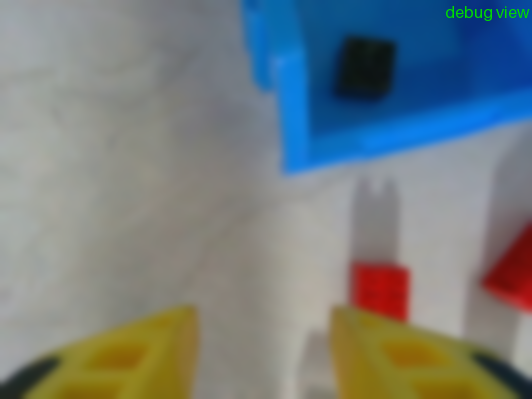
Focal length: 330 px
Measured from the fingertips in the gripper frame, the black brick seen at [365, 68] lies 3 in right, 2 in up and 6 in forward.
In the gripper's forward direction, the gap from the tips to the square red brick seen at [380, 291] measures 3 in.
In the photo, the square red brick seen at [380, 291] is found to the right of the gripper.
